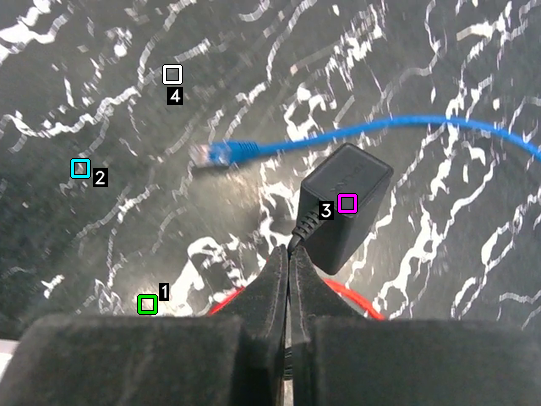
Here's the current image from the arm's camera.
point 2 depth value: 25 centimetres
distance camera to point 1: 25 centimetres
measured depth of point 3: 15 centimetres
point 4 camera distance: 26 centimetres
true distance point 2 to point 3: 19 centimetres
